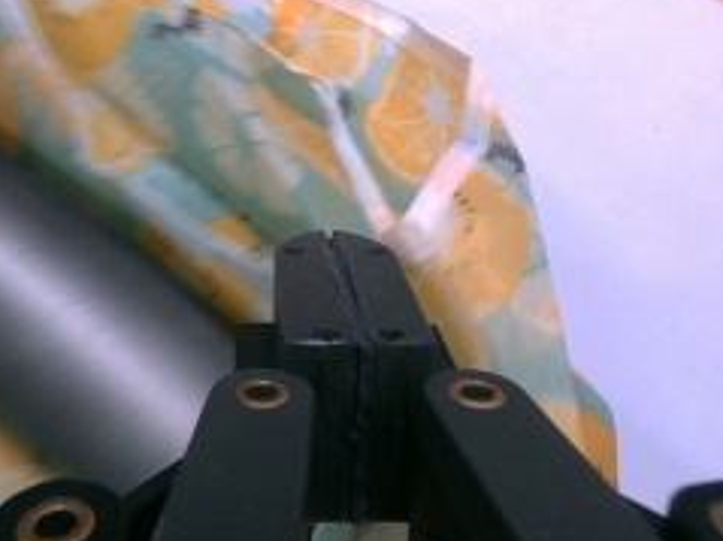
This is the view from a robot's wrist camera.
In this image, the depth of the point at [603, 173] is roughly 27 cm.
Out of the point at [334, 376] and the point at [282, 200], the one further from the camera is the point at [282, 200].
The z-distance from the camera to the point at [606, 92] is 29 cm.
